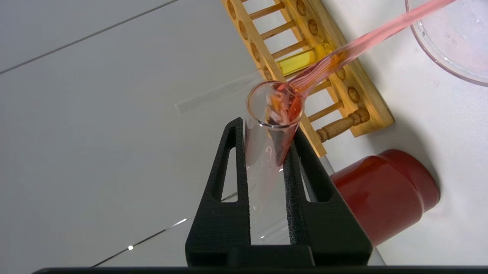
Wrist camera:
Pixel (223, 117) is 13.3 centimetres above the table.
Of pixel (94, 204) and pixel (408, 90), pixel (408, 90) is lower.
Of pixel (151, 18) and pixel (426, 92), pixel (426, 92) is lower.
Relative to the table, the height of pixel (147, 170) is 29.7 centimetres.
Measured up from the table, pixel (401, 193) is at 3.7 centimetres.
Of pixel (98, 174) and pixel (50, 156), pixel (98, 174) is lower.
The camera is 16.8 centimetres above the table.
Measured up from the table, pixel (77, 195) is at 42.4 centimetres.
